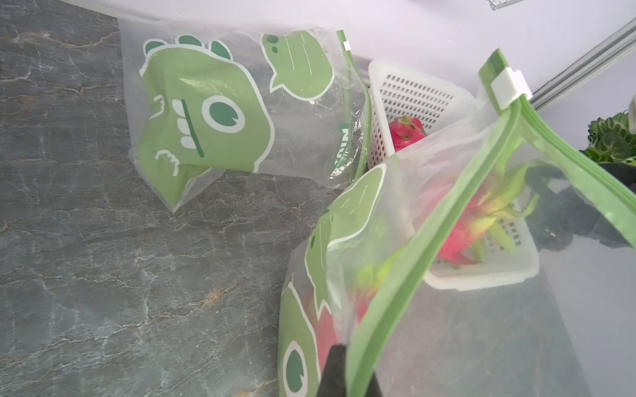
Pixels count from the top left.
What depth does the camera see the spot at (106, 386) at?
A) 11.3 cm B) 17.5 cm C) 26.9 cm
C)
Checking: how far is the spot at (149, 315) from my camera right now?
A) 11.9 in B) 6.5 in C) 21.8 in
A)
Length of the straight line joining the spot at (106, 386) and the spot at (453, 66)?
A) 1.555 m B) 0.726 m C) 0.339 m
B)
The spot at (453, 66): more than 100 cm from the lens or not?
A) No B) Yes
A)
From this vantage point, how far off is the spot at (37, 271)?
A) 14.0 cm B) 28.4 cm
B)
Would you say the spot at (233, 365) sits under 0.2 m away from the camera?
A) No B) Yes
A)
